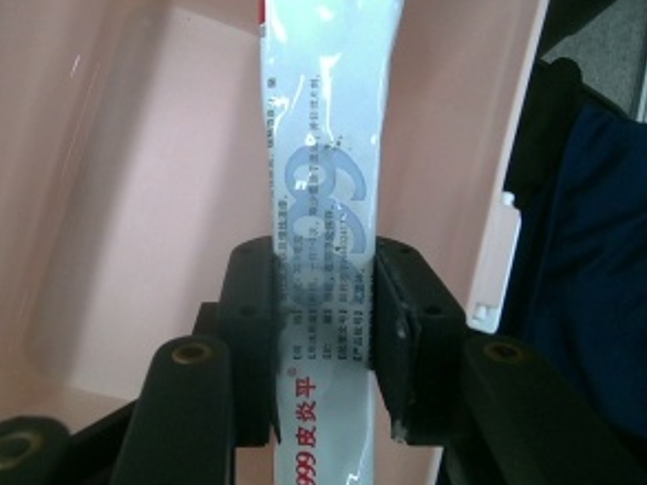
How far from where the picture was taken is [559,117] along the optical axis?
36.9cm

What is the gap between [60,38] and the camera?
0.612 feet

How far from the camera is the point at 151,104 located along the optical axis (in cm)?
24.1

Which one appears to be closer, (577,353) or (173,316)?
(173,316)

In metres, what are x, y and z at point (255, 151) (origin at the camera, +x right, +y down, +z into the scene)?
(-0.038, -0.050, 0.258)

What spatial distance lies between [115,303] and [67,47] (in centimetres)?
12.1

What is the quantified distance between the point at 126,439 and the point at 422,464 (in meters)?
0.113

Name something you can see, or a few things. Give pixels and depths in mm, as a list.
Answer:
- tube [321,214]: 94 mm

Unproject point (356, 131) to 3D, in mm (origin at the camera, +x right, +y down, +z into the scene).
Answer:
(6, -21, 92)

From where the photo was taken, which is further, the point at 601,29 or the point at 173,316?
the point at 601,29

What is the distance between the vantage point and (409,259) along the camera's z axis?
0.097 metres

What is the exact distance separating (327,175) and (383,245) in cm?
2.0

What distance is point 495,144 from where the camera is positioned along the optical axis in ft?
0.524

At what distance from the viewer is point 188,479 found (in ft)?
0.161

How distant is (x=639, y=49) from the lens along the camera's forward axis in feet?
4.382

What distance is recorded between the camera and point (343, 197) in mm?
94

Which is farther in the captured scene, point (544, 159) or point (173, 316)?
point (544, 159)

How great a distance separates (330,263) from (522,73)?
0.106 metres
